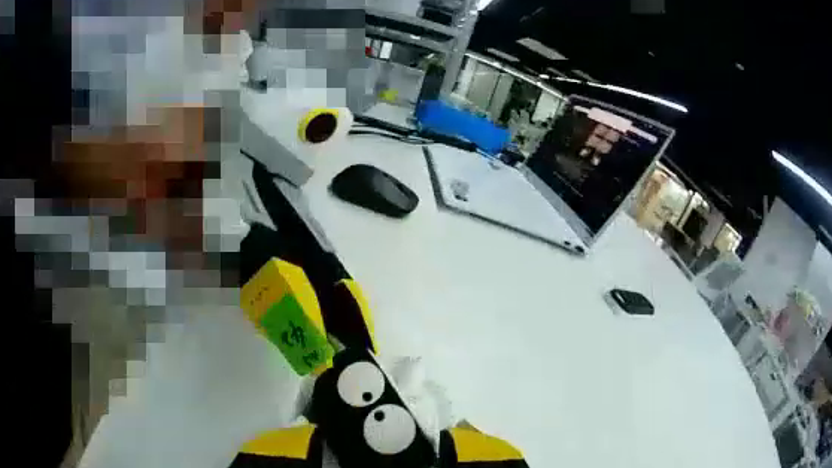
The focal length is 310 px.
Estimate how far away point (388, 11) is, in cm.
129.9
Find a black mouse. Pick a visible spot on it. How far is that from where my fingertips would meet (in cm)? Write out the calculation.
Where the fingertips would meet: at (412, 407), depth ≈ 12.8 cm
Black mouse: at (360, 185), depth ≈ 32.6 cm
Forward = object depth - fingertip depth = 32.6 - 12.8 = 19.8 cm
Right of the fingertips ≈ -4.0 cm
Down from the fingertips ≈ -15.6 cm
Total distance = √(forward² + right² + down²) = √(19.8² + (-4.0)² + (-15.6)²) = 25.5 cm
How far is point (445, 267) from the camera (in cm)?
28.8
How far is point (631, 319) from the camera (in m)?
0.327
